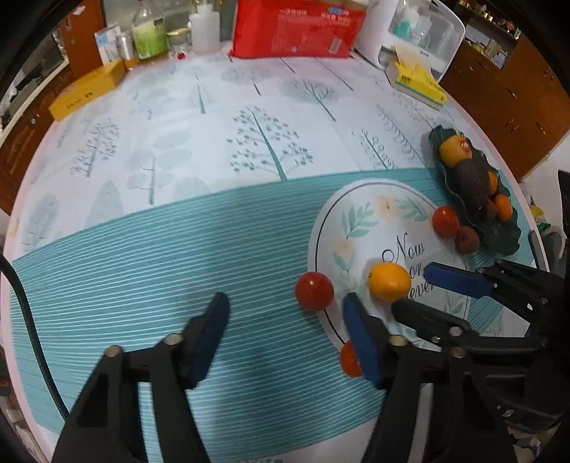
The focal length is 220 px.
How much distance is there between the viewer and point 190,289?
153mm

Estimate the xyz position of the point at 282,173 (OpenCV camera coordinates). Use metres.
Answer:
(-0.001, -0.066, 0.205)

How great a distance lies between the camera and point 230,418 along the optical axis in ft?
0.389

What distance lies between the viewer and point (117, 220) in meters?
0.164

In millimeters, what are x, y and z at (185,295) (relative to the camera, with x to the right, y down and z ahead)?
(-74, 41, 151)

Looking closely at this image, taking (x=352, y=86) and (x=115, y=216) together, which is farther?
(x=352, y=86)

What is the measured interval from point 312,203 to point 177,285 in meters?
0.135

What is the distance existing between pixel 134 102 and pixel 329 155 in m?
0.319

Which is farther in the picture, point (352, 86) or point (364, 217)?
point (352, 86)

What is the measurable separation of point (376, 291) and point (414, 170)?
0.610 ft

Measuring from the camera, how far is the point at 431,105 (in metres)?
0.344

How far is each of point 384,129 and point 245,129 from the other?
19.5cm

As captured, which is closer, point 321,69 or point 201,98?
point 201,98

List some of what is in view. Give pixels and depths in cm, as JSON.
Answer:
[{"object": "red tomato", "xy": [314, 291], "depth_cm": 14.1}, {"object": "table", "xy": [178, 125], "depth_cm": 21.8}]

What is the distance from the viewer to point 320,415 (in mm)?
127

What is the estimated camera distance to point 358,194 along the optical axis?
207 millimetres

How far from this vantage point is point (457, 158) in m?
0.217

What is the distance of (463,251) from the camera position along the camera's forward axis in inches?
7.47
